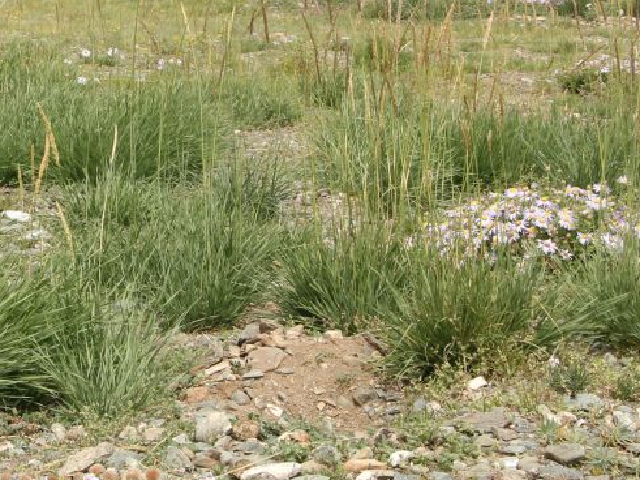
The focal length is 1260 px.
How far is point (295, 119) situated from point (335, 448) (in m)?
5.61

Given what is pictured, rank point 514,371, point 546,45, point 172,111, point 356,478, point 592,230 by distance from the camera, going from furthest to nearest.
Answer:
point 546,45 > point 172,111 > point 592,230 > point 514,371 > point 356,478

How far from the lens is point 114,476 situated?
3.33 meters

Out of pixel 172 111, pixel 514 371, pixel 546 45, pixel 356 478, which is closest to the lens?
pixel 356 478

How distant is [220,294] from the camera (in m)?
5.37

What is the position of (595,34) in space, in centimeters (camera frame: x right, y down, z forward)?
(256, -195, 1238)

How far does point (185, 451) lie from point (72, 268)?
103 centimetres

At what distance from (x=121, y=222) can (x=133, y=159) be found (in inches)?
27.6

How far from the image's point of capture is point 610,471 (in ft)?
14.4

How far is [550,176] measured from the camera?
295 inches

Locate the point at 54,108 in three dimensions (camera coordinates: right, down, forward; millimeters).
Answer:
(-1609, -796, 7510)

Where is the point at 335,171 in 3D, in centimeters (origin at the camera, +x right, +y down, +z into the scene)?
(8, -36, 665)

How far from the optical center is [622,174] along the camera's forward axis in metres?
7.22

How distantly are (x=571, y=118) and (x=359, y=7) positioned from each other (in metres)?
2.64

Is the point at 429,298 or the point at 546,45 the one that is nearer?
the point at 429,298

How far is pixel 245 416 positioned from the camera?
15.0 feet

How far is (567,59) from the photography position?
13.3 metres

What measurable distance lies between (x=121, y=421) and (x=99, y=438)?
13 centimetres

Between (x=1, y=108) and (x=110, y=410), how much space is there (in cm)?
344

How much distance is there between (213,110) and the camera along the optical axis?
7357 millimetres

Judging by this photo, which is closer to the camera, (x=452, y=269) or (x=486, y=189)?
(x=452, y=269)

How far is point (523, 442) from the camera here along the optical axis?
4.48 meters

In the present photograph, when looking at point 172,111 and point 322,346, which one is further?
point 172,111
